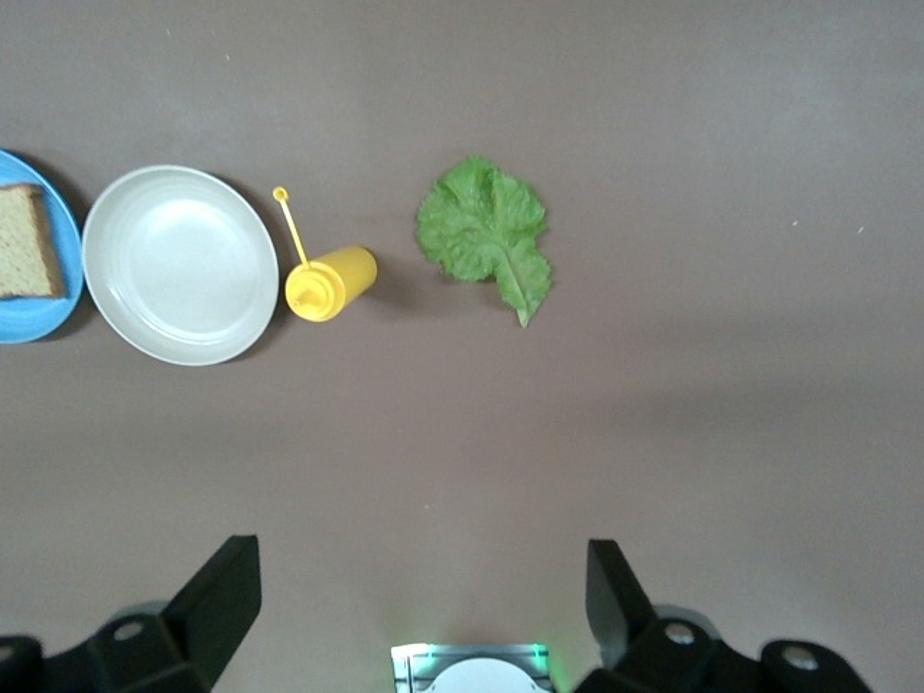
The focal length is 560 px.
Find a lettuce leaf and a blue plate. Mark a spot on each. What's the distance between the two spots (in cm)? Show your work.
Lettuce leaf: pixel (484, 233), depth ≈ 54.4 cm
Blue plate: pixel (31, 322), depth ≈ 58.0 cm
Gap in the image plane ≈ 48.1 cm
Depth gap = 58.0 - 54.4 = 3.6 cm
Distance = sqrt(gap in the image plane^2 + depth gap^2) = sqrt(48.1^2 + 3.6^2) = 48.2 cm
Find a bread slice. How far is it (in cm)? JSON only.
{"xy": [22, 244], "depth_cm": 55.7}
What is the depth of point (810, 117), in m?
0.52
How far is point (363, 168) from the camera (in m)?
0.55
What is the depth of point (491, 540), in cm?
65.2
